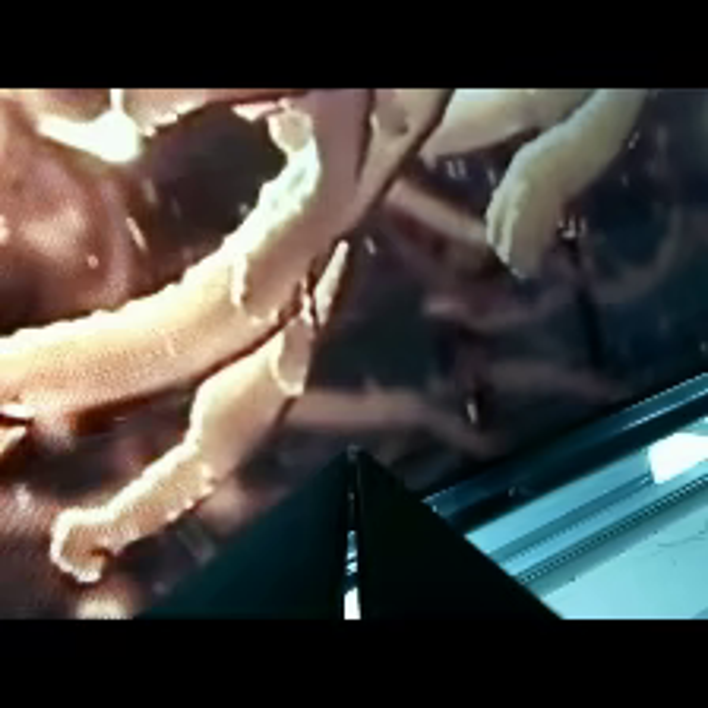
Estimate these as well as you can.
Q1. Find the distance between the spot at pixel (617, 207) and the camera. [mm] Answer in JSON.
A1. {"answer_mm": 358}

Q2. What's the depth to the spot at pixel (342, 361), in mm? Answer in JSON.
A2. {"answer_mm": 302}

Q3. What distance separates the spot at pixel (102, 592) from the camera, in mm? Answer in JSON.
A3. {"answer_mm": 272}

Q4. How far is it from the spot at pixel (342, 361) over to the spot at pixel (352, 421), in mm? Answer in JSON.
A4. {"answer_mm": 25}

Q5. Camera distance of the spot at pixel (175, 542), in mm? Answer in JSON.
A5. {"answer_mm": 281}

